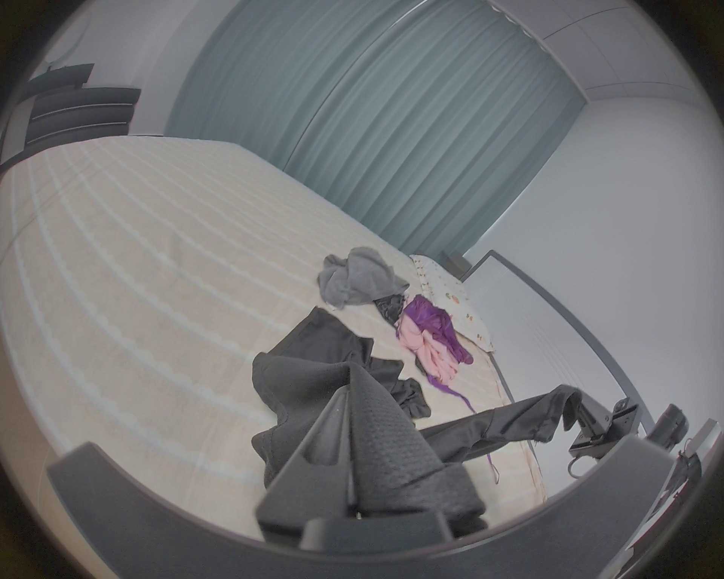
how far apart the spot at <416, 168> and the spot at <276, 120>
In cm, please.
Straight line: 119cm.

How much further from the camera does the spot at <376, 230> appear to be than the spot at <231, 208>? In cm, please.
My estimate is 114cm.

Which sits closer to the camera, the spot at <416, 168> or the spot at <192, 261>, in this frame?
The closer one is the spot at <192, 261>.

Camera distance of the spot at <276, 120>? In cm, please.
About 118cm.

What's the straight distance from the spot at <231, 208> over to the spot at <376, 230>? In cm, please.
They're about 127cm apart.

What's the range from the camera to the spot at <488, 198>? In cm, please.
137cm from the camera.

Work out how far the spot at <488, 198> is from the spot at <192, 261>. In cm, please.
Roughly 190cm in a straight line.

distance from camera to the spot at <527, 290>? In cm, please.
Close to 87cm.

